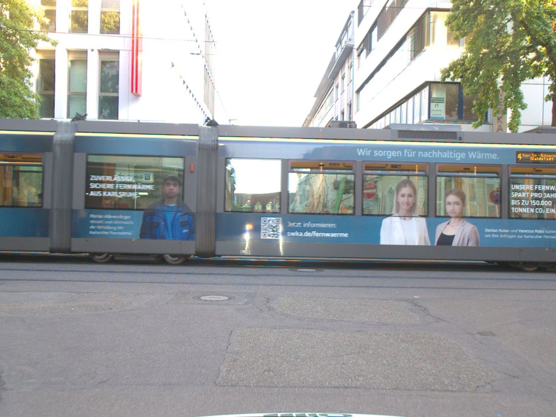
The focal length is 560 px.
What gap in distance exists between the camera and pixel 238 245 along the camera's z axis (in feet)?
44.0

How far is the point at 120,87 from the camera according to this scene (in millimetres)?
23828

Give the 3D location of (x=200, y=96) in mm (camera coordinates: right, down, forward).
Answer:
(-5189, -7161, 37599)

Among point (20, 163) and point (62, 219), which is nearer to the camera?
point (62, 219)

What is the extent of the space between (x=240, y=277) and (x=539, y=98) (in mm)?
18586

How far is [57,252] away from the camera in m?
13.3

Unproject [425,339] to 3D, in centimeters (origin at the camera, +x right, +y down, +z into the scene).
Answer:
(175, 149, 669)

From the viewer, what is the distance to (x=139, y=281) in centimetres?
1109

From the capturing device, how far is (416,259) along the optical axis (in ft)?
44.3

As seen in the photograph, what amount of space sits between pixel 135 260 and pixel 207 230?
187 centimetres

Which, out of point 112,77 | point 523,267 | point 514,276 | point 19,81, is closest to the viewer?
point 514,276

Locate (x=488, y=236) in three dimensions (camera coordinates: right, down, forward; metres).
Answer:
(5.09, 0.65, 13.61)

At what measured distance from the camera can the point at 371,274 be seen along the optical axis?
12960 millimetres

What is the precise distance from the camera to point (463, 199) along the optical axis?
13.6m

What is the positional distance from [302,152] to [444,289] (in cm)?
465

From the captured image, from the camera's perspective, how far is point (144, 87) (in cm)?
2385

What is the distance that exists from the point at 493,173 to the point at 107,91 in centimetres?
1641

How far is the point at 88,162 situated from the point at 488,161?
965 cm

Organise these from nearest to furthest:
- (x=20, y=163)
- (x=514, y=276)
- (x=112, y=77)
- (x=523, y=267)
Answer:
1. (x=514, y=276)
2. (x=523, y=267)
3. (x=20, y=163)
4. (x=112, y=77)

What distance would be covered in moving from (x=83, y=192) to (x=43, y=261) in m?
2.17

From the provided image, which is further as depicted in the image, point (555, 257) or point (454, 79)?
point (454, 79)

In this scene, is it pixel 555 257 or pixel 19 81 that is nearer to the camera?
pixel 555 257

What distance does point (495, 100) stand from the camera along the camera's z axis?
66.1 feet
